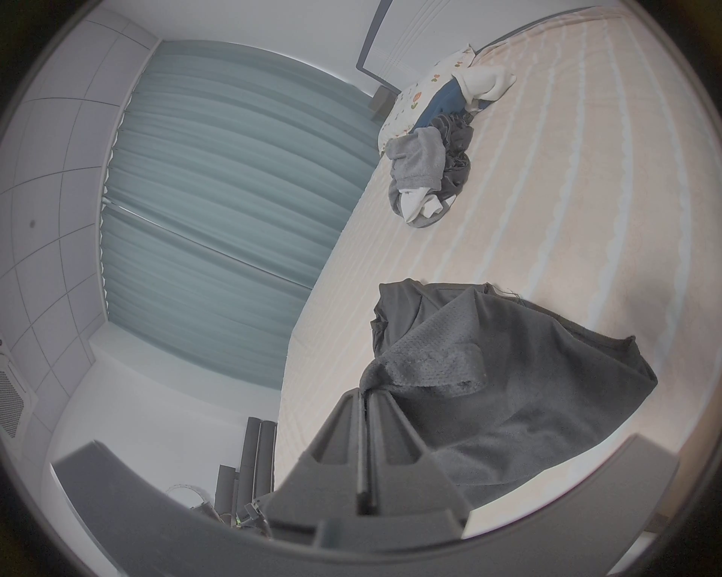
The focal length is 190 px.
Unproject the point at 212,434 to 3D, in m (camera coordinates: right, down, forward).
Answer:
(-1.659, 1.628, 1.531)

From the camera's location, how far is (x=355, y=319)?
55.1cm

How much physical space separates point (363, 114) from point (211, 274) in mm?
1933

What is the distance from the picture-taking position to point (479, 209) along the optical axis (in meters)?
0.281

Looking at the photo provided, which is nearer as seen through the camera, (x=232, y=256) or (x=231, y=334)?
(x=232, y=256)

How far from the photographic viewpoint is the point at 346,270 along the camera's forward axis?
84.0 cm

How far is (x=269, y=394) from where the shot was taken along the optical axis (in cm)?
231.3

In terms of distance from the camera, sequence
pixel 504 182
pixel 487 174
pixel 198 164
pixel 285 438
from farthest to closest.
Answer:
1. pixel 198 164
2. pixel 285 438
3. pixel 487 174
4. pixel 504 182

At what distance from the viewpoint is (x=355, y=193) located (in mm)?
1506

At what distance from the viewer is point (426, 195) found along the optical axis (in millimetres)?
354

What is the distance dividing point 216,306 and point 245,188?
119.2 centimetres

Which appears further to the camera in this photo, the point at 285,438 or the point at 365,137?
the point at 365,137

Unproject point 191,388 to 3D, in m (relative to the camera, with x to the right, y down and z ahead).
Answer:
(-2.022, 1.192, 1.719)

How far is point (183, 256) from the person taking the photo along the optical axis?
1.415 m

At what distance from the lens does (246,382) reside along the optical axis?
2.221m

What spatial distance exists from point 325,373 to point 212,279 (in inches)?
65.59

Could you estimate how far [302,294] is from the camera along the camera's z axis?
1825 mm

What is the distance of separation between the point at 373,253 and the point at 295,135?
1.307 meters

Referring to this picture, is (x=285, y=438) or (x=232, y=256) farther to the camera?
(x=232, y=256)

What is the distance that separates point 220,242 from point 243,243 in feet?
0.734

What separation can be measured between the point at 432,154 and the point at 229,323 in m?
2.227

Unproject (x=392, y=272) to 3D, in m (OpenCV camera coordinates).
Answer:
(0.077, -0.038, 0.462)

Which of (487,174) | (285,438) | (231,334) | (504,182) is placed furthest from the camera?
(231,334)
